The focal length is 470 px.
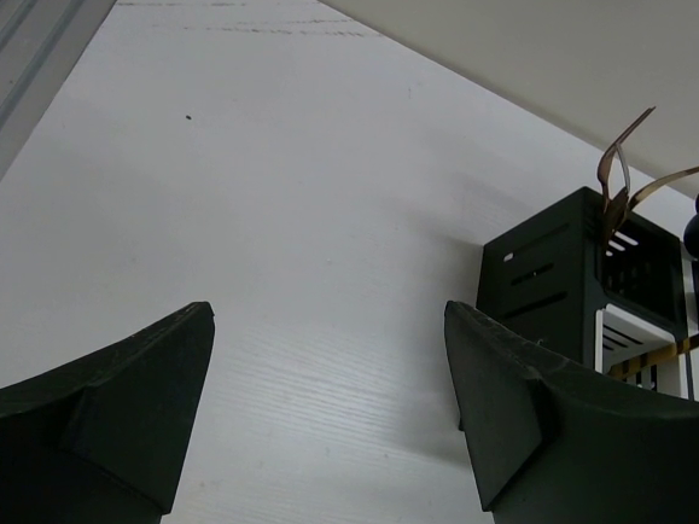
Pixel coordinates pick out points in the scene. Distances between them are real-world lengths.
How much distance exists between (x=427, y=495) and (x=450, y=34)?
1.531ft

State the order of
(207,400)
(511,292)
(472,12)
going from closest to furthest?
(207,400) → (511,292) → (472,12)

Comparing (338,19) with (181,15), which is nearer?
(181,15)

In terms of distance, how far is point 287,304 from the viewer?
1.244 feet

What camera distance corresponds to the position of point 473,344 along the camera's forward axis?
0.379 feet

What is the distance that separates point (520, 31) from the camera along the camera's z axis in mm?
506

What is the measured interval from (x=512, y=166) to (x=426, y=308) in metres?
0.23

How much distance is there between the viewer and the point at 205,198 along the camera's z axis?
0.38 m

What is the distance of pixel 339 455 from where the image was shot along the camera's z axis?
35.3cm

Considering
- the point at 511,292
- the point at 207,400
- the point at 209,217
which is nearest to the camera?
the point at 207,400

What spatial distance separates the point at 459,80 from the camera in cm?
56.0

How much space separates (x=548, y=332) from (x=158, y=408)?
1.004 feet

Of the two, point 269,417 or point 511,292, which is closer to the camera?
point 269,417

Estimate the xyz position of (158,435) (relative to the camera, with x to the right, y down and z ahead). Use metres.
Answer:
(-0.043, 0.039, 0.106)

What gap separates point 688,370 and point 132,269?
0.41 m

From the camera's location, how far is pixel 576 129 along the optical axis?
0.61 meters

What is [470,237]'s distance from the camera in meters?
0.48

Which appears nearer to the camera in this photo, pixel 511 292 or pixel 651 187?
pixel 651 187

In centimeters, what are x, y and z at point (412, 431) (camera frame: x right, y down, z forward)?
(5.1, 13.7, 38.3)

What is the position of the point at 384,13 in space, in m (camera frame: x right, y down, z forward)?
(0.038, -0.273, 0.516)

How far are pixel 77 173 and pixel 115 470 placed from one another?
32.5 cm

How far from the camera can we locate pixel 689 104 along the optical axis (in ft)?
1.80

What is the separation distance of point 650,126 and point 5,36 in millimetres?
692
